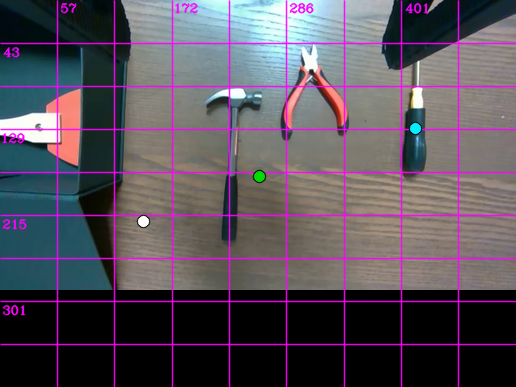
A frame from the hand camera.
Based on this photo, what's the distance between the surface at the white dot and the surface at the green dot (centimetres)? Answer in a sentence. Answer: Measured in 3D, the distance from the surface at the white dot to the surface at the green dot is 15.4 cm.
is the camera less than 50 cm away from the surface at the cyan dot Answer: yes
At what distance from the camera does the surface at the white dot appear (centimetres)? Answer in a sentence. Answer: Measured from the camera, the surface at the white dot is 32.2 cm away.
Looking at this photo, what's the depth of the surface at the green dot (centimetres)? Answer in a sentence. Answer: Looking through the camera, the surface at the green dot is about 31.9 cm away.
